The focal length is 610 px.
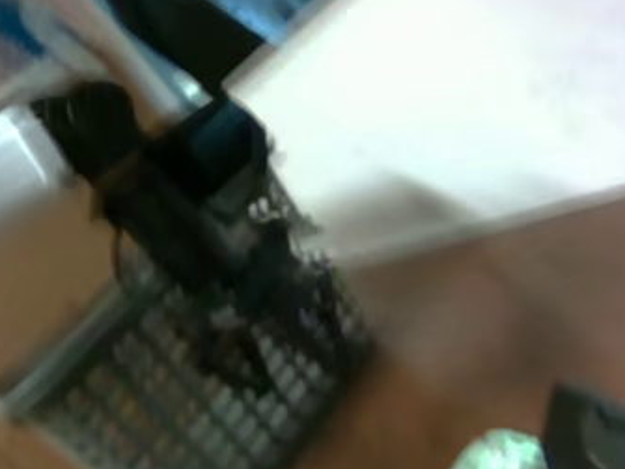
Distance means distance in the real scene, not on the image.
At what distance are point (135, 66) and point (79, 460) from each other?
847 millimetres

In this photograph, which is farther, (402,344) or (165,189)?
(402,344)

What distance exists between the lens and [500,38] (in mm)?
661

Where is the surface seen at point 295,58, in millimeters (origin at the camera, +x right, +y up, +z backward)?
(-26, 243, -839)

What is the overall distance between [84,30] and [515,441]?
104.6cm

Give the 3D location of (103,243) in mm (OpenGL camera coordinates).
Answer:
(-366, -17, -1020)

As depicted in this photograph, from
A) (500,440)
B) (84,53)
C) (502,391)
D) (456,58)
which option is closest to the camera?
(500,440)

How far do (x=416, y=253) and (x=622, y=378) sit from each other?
0.445 meters

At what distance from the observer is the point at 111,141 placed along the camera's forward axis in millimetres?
386

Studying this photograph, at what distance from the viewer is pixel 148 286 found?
1.943 ft

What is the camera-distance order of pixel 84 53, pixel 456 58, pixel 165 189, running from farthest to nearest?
pixel 84 53, pixel 456 58, pixel 165 189

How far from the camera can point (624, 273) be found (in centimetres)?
58.4

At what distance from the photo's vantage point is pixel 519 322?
0.628 meters

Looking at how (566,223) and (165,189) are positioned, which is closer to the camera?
(165,189)

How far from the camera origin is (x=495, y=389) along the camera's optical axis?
0.571 meters

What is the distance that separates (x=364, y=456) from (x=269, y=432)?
11.0 cm

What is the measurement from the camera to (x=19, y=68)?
1.057 metres

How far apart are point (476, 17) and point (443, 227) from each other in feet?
1.052

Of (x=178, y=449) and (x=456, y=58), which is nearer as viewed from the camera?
(x=178, y=449)

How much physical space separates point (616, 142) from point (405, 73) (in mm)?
238

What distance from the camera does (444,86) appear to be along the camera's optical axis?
0.736 m

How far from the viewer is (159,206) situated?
0.405 m

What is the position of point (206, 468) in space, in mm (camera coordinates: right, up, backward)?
(-110, -240, -616)
